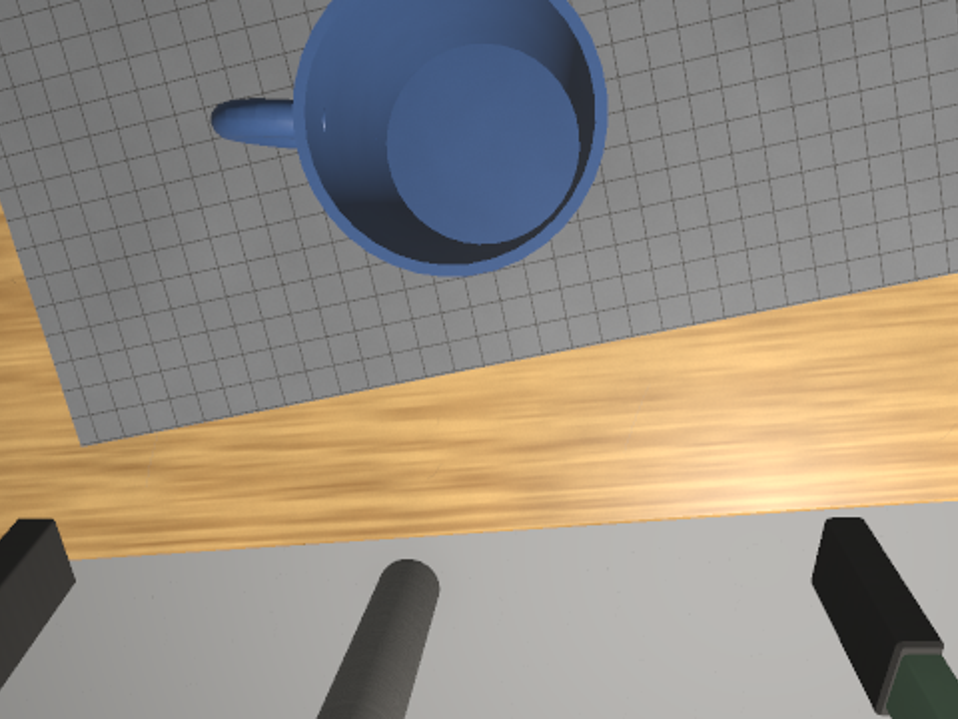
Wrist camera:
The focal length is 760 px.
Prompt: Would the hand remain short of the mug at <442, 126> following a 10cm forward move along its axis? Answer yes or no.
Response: Yes.

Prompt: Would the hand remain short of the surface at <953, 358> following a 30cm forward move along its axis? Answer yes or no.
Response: No.

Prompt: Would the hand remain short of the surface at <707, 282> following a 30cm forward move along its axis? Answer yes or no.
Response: No.

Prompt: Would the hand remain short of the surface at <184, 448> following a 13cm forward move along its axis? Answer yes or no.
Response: Yes.

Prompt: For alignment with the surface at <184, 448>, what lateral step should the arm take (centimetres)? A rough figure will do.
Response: 12cm left, more or less.

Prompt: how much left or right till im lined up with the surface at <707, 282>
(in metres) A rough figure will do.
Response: Roughly 0.09m right for the surface at <707, 282>.

